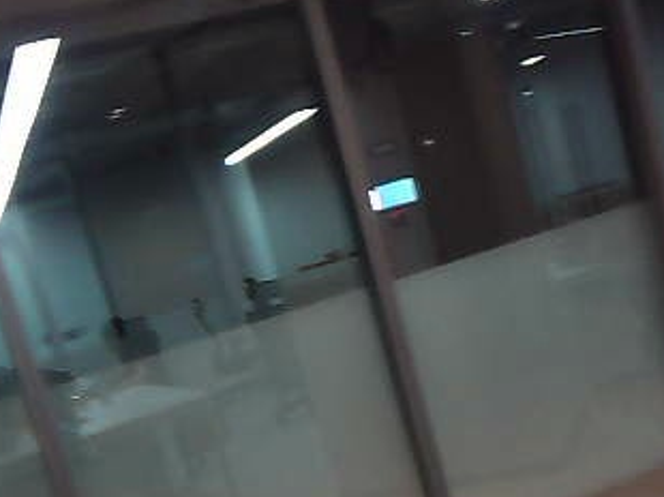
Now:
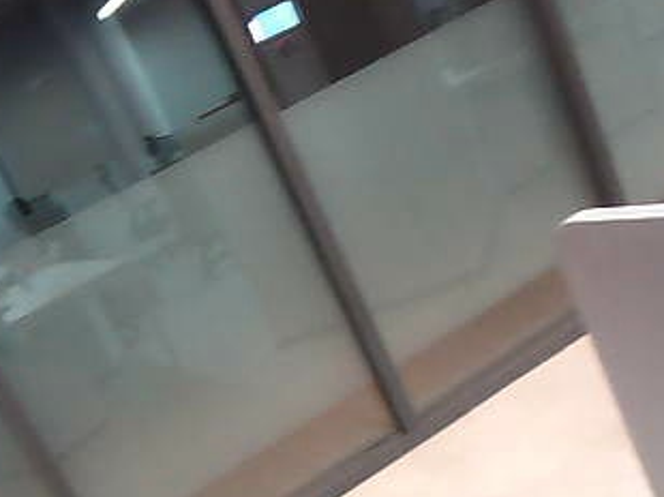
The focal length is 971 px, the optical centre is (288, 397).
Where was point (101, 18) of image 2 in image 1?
[228, 164]
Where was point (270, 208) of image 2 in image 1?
[363, 368]
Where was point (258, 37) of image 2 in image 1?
[376, 206]
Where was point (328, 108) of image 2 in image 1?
[435, 281]
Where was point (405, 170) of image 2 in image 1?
[502, 352]
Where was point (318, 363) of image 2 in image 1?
out of view
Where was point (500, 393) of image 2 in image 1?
out of view
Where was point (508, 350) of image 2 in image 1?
out of view
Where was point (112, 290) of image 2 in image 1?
[194, 421]
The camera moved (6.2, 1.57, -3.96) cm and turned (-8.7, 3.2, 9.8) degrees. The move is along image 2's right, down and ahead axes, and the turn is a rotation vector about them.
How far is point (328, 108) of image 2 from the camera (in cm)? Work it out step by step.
Same point in image 1: (435, 281)
Lens distortion: small
Corrected for the turn = (435, 281) rotated by (8.7, -3.2, -9.8) degrees = (349, 110)
Shift in x = 349 - 328 = 21 px
Pixels from centre = 349 - 288 = 61 px
Depth = (focal length * move right - pixels from centre * move ahead) / shift = (971 * 6.2 - 61 * (-3.96)) / 21 = (6020.2 - (-241.56)) / 21 = 6261.76 / 21 = 298.2 cm
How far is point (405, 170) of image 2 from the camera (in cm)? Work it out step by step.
Same point in image 1: (502, 352)
Lens distortion: small
Corrected for the turn = (502, 352) rotated by (8.7, -3.2, -9.8) degrees = (426, 172)
Shift in x = 426 - 405 = 21 px
Pixels from centre = 426 - 288 = 138 px
Depth = (focal length * move right - pixels from centre * move ahead) / shift = (971 * 6.2 - 138 * (-3.96)) / 21 = (6020.2 - (-546.48)) / 21 = 6566.68 / 21 = 312.7 cm
